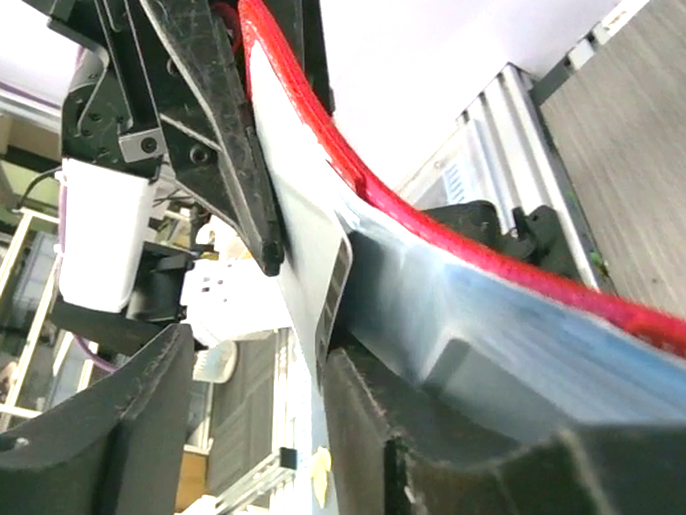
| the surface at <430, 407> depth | 9.0 centimeters |
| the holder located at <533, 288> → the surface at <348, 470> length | 4.3 centimeters |
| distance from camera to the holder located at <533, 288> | 8.8 centimeters |
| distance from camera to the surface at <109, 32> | 17.8 centimeters |
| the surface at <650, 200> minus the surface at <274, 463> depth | -35.5 centimeters |
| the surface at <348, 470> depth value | 10.0 centimeters |
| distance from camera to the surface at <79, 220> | 38.6 centimeters |
